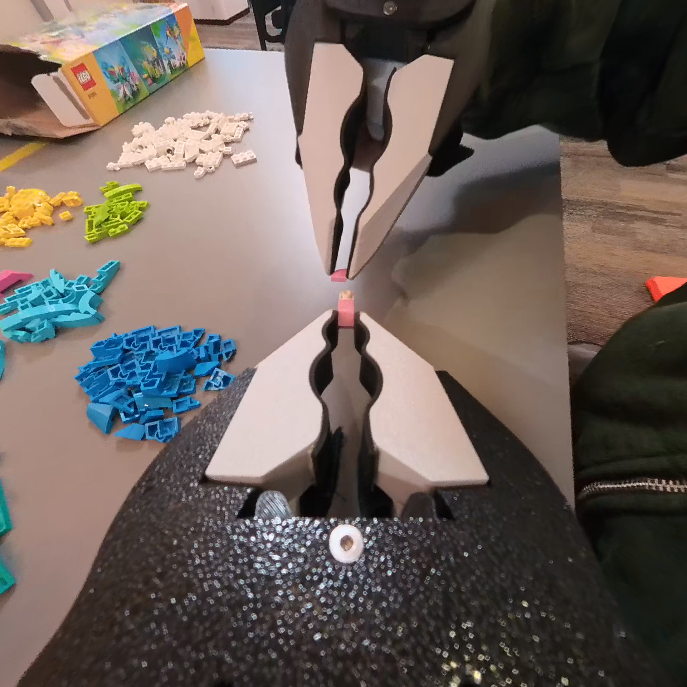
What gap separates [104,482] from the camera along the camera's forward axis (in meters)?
0.150

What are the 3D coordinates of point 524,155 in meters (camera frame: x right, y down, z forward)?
(0.181, -0.188, 0.288)

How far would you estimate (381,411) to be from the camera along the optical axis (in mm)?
80

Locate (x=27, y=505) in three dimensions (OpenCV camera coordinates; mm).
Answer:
(-160, 82, 146)

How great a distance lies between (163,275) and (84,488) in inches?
5.94

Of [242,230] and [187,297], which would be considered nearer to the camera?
[187,297]

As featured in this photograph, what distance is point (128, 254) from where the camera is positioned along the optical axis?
24.3 cm

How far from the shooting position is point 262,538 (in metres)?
0.050

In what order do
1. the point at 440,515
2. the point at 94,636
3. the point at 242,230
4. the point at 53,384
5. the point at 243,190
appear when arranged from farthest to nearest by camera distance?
the point at 243,190
the point at 242,230
the point at 53,384
the point at 440,515
the point at 94,636

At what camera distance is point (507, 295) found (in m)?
0.200

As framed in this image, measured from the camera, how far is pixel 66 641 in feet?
0.138

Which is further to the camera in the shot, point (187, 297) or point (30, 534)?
point (187, 297)

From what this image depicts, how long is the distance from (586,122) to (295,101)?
9.09 inches

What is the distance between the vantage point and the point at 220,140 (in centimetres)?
32.9

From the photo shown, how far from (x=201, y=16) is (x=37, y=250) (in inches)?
184.72

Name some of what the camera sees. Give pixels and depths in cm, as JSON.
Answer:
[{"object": "grey table", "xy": [230, 230], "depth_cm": 25.3}]

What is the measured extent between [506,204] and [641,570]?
253 mm

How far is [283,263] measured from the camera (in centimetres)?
22.8
